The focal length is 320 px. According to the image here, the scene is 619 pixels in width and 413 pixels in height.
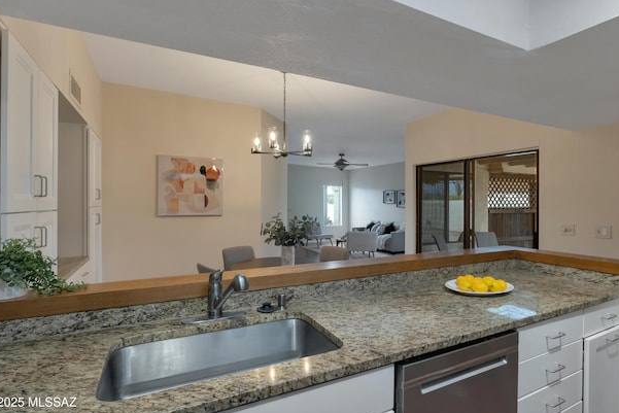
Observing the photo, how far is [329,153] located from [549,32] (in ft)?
22.3

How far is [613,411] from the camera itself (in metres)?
1.64

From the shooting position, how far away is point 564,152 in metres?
3.17

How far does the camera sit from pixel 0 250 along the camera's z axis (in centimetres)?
106

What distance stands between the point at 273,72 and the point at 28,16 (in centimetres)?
222

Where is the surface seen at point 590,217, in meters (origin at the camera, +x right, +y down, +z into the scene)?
(2.64, 0.11, 3.00)

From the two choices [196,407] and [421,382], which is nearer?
[196,407]

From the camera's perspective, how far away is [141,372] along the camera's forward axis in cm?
112

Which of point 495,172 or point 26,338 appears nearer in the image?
point 26,338

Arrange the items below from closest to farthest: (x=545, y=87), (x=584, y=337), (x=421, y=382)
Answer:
(x=421, y=382)
(x=584, y=337)
(x=545, y=87)

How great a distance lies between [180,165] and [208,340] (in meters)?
3.06

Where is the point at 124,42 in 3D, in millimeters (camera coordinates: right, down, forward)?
(-1509, -1336, 2664)

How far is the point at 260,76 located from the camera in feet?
10.9

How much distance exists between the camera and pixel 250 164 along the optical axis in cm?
434

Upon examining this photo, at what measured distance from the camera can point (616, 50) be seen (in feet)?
4.51

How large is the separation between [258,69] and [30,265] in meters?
2.61

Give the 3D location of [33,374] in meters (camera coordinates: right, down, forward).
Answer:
(-0.73, 0.44, 0.88)

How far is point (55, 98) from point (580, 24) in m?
2.54

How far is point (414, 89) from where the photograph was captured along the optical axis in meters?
1.94

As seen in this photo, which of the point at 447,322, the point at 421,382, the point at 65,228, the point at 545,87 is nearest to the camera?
the point at 421,382

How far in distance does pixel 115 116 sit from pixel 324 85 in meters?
2.32

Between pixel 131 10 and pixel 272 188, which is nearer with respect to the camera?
pixel 131 10

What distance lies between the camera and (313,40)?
1.34m
